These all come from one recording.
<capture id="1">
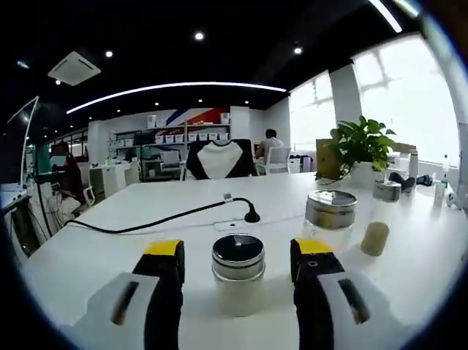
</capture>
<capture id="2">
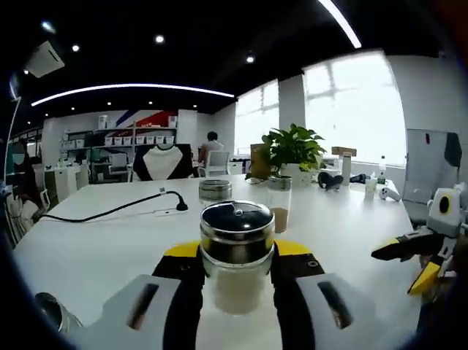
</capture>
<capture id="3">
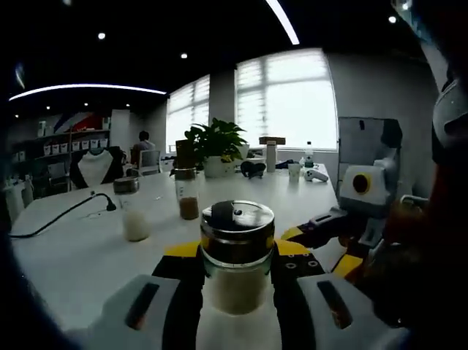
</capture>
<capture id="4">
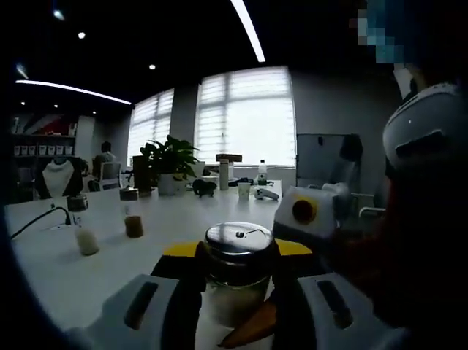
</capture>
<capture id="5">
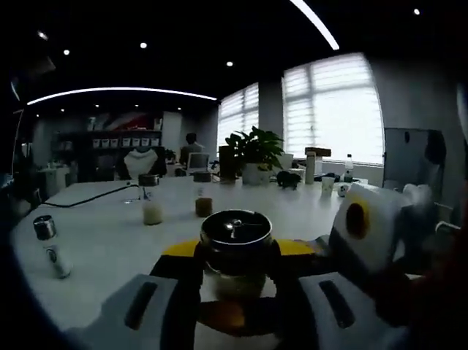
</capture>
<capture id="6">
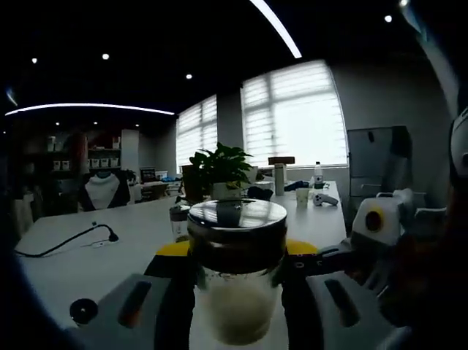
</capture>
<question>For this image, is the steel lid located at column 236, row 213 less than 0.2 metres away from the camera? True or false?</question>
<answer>True</answer>
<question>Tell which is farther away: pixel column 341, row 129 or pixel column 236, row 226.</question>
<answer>Pixel column 341, row 129</answer>
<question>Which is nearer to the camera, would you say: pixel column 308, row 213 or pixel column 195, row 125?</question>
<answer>Pixel column 308, row 213</answer>
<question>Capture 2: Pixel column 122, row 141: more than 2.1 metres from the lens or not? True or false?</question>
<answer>True</answer>
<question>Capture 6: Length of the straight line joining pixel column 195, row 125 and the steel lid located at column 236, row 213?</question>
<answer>Approximately 3.84 metres</answer>
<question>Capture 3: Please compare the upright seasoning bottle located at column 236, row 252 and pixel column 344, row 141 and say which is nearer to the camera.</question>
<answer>The upright seasoning bottle located at column 236, row 252</answer>
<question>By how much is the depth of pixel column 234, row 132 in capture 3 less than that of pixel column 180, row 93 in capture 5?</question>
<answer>2.35 metres</answer>
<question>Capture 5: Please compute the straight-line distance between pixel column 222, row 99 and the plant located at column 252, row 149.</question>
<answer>Approximately 3.85 metres</answer>
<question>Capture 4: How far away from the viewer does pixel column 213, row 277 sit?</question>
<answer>Approximately 0.08 metres</answer>
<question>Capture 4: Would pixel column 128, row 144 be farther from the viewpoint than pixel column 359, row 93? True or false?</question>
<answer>True</answer>
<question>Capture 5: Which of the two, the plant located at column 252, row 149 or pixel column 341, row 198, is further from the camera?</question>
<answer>The plant located at column 252, row 149</answer>
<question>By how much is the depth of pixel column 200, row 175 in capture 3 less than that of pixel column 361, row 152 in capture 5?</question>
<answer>0.55 metres</answer>
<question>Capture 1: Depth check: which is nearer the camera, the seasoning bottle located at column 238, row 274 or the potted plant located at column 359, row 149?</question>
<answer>The seasoning bottle</answer>
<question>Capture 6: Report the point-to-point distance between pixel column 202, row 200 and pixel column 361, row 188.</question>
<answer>Approximately 1.68 metres</answer>
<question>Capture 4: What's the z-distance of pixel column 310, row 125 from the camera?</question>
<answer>Approximately 1.94 metres</answer>
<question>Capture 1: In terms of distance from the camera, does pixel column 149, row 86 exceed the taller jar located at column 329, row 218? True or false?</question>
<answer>True</answer>
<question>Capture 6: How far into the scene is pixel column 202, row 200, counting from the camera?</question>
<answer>Approximately 1.04 metres</answer>
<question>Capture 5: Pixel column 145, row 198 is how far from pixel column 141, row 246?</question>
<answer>Approximately 0.12 metres</answer>
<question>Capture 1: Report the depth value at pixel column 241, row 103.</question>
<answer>Approximately 4.93 metres</answer>
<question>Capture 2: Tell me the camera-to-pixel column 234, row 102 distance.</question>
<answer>Approximately 4.28 metres</answer>
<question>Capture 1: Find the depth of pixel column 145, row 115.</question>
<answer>Approximately 4.27 metres</answer>
